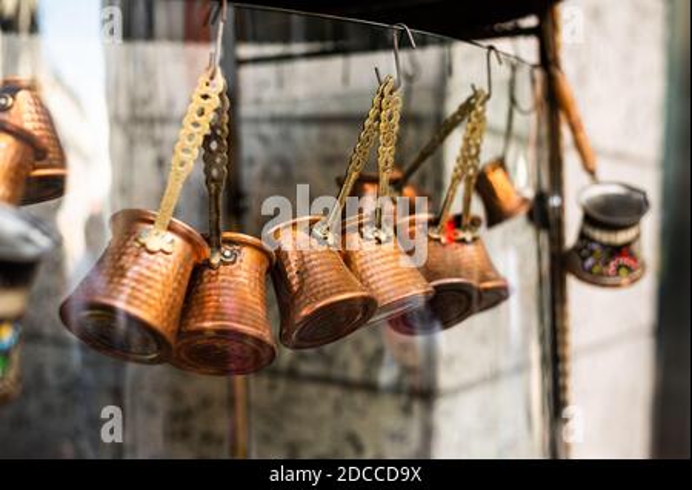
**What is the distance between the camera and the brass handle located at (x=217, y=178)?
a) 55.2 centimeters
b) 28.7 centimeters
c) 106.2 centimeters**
c)

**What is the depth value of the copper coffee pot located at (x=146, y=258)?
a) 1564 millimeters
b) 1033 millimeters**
b)

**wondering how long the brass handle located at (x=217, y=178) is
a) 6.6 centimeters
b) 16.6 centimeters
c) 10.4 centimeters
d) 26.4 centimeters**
b)

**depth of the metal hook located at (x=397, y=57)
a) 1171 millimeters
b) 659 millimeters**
a)

